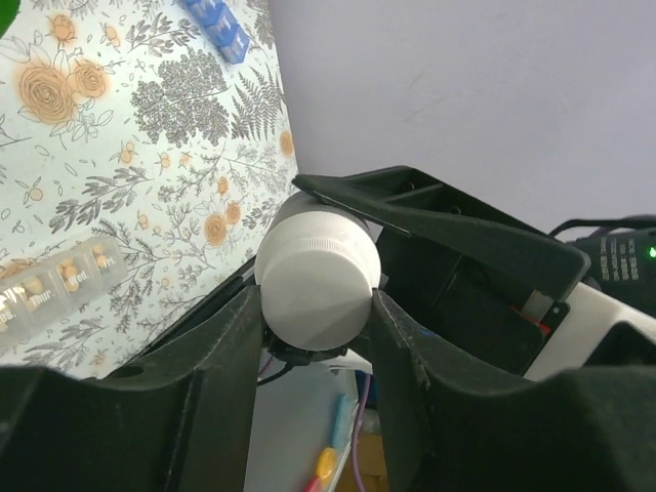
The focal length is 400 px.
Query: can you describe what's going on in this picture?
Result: a gripper is holding a smooth white rounded object in front of the camera. off to the left is a surface with a floral and leaf pattern, with a clear pill organizer and a blue segmented item on it. there's a plain grey area on the upper right and some clutter with cables near the bottom.
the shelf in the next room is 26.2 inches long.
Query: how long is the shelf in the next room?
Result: the shelf in the next room is 26.2 inches long.
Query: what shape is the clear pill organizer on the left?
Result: long and rectangular
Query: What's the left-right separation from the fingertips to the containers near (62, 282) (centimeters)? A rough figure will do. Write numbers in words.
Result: left: nineteen centimetres
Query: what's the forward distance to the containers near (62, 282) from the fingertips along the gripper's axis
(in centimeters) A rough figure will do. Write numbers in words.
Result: eight centimetres
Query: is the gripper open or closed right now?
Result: closed around an object
